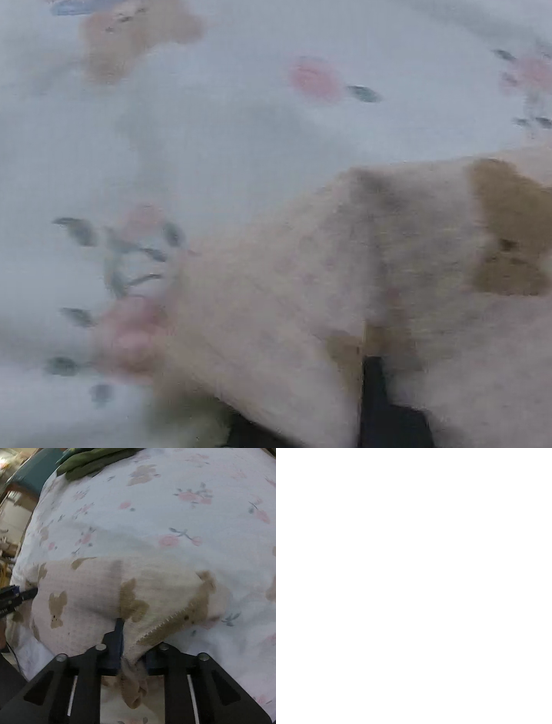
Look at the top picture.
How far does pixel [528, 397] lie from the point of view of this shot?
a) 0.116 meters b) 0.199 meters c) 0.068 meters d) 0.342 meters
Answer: a
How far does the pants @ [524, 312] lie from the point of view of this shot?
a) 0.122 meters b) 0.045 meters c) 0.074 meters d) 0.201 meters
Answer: a
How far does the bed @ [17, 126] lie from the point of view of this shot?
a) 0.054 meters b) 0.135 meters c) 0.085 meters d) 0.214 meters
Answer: b
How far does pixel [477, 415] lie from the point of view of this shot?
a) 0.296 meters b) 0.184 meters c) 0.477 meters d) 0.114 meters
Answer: d
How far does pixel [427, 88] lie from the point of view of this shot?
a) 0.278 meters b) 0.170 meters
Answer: b
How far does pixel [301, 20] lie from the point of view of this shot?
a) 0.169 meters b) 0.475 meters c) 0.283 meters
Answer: a
